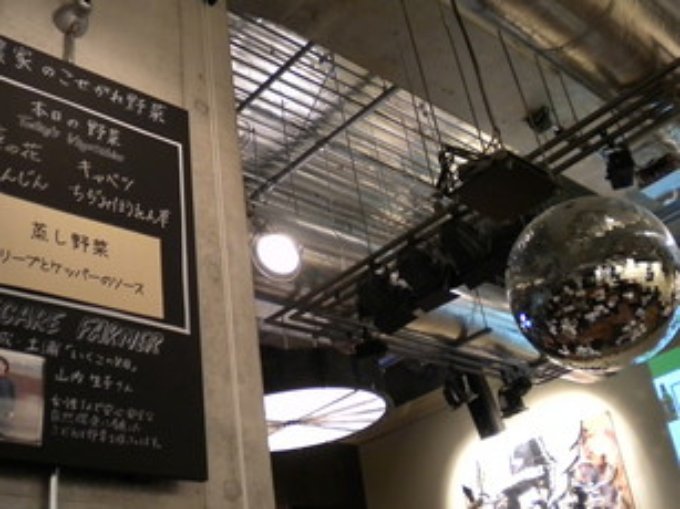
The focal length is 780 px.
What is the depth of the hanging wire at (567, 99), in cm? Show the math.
Endpoints: (558, 70), (576, 122)
Physical size: about 26.2 cm
Apparent size = sqrt((576 - 558)^2 + (122 - 70)^2) = 55 px
Depth = focal length * physical size / apparent size = 780 * 26.2 / 55 = 371.6 cm
